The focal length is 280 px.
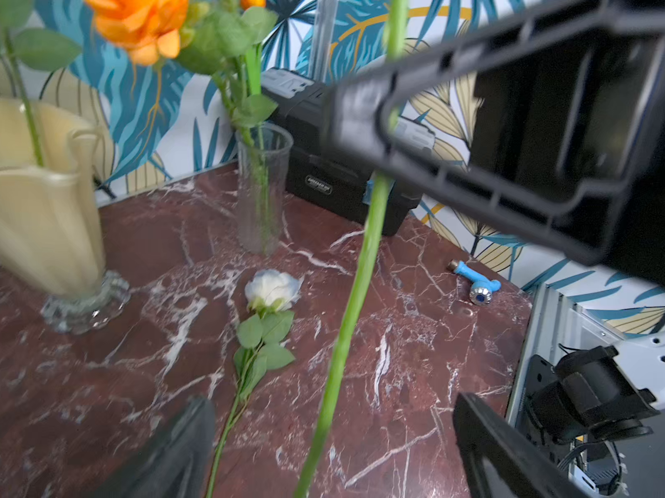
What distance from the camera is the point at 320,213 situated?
0.63 meters

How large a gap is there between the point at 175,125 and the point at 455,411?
0.66 m

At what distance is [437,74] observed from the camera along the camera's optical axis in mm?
68

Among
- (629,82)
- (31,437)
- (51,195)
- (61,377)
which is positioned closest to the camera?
(629,82)

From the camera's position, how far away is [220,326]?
408mm

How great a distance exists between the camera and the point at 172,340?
15.02 inches

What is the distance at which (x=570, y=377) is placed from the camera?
350 mm

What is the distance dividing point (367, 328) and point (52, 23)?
59.7 cm

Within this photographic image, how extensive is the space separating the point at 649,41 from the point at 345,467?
15.69 inches

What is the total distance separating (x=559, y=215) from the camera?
73 mm

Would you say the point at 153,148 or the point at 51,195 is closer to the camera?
the point at 51,195

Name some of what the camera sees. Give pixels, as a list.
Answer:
- clear vase [264, 185]

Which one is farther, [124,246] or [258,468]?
[124,246]

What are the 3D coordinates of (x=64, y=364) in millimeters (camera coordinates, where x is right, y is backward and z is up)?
(-320, -334, -130)

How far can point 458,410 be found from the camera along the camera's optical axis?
9.4 centimetres

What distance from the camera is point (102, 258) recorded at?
1.149ft

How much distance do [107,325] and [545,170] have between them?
480 millimetres

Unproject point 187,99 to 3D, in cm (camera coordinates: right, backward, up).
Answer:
(-29.0, -55.8, 28.0)
